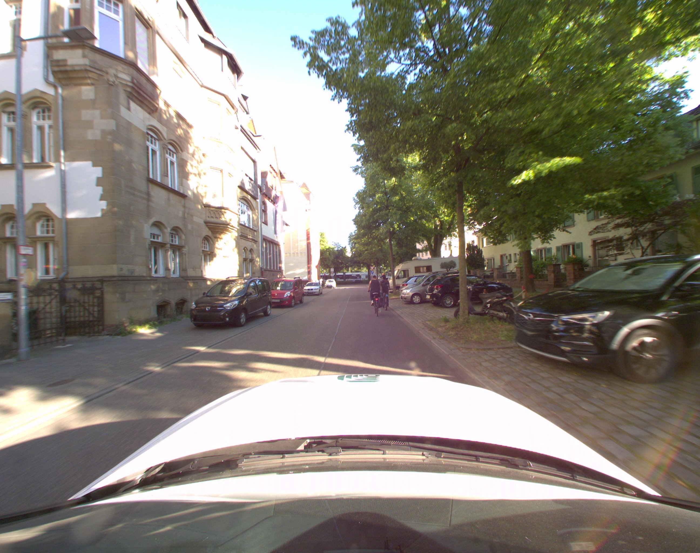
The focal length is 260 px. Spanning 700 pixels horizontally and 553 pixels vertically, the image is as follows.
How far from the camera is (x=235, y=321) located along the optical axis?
9.10m

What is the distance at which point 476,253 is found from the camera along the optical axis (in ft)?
93.6

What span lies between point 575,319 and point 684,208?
43.3ft

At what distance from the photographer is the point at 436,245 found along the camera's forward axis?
98.8 ft

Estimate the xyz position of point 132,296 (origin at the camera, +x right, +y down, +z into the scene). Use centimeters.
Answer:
(-735, 69, 865)

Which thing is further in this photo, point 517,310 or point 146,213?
point 146,213

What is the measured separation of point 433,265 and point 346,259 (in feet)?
144

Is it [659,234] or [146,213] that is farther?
[659,234]

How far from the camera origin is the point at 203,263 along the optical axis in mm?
13428

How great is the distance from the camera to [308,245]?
44181 mm

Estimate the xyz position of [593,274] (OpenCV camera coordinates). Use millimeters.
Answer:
(4443, -6, 4875)

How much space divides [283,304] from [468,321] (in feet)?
36.8

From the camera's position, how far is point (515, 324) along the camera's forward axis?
4545mm

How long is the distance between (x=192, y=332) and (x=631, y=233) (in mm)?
20321

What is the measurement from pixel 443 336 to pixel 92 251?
428 inches

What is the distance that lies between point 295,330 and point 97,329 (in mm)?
6142

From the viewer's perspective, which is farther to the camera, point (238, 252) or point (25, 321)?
point (238, 252)

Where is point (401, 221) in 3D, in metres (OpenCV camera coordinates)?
(3.33, -3.74, 18.60)

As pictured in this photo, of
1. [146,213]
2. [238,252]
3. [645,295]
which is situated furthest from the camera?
[238,252]

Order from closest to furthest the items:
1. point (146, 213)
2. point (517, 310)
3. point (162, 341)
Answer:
point (517, 310)
point (162, 341)
point (146, 213)

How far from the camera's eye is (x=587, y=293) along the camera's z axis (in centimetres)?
414

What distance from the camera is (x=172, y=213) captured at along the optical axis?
10765 mm

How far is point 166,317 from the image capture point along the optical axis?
10.2 m
